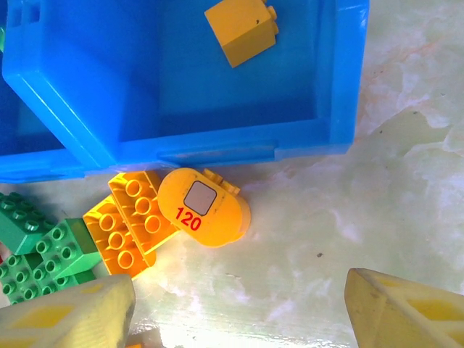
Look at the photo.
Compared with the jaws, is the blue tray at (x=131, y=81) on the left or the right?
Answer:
With the gripper as reference, the blue tray at (x=131, y=81) sits to the left.
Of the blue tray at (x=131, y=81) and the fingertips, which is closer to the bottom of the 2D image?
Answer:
The fingertips are closer to the bottom edge than the blue tray at (x=131, y=81).
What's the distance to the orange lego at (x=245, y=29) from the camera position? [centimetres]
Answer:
The orange lego at (x=245, y=29) appears at a camera distance of 19.1 centimetres.
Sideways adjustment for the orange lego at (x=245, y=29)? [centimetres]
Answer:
The off-center distance of the orange lego at (x=245, y=29) from the gripper centerline is 0.6 centimetres to the right.
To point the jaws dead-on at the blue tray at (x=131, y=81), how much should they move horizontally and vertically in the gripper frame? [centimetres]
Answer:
The in-plane displacement from the gripper axis to the blue tray at (x=131, y=81) amounts to 7.5 centimetres to the left and 4.8 centimetres up.
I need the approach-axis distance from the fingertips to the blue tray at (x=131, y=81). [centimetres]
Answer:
Ignoring sideways offset, the blue tray at (x=131, y=81) is ahead of the fingertips along the tool axis by 14.0 centimetres.
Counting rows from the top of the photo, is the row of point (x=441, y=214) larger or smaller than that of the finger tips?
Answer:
The row number is smaller for point (x=441, y=214).
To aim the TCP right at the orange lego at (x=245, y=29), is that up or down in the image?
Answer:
In the gripper's camera frame, the direction toward the orange lego at (x=245, y=29) is up.
